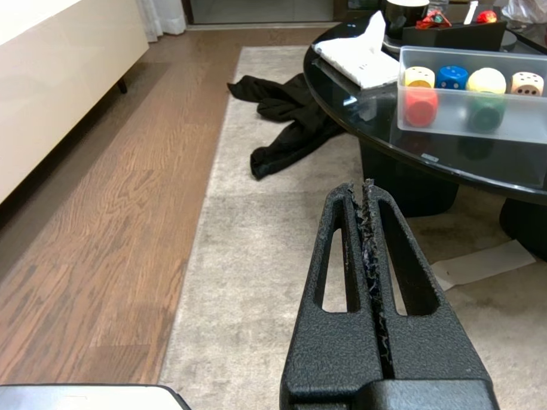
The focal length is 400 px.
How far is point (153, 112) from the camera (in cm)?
151.7
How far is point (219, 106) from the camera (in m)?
1.545
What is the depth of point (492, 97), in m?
0.552
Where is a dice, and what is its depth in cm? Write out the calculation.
Position in the image: (451, 76)
Edges: (436, 76), (468, 78)
Span in pixels = √((468 - 436)² + (78 - 76)²) = 32 px
True span ≈ 5.0 cm
Depth = focal length · true span / span in pixels = 400 · 5.0 / 32 = 62.5 cm
